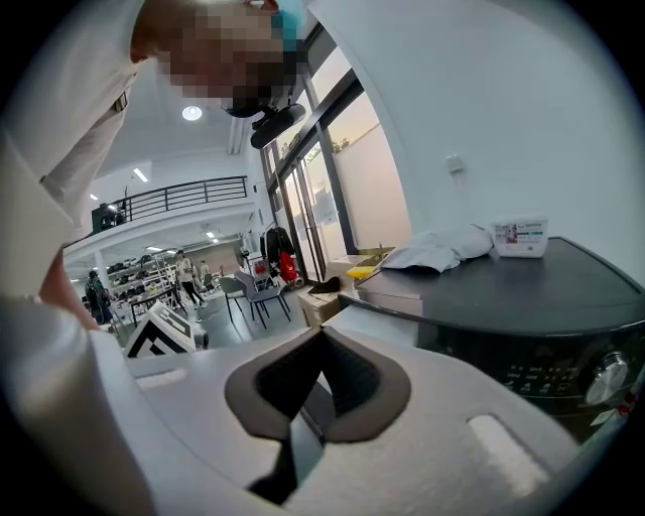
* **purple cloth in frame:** NO
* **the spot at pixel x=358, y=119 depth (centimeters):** 131
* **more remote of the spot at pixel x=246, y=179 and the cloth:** spot at pixel x=246, y=179
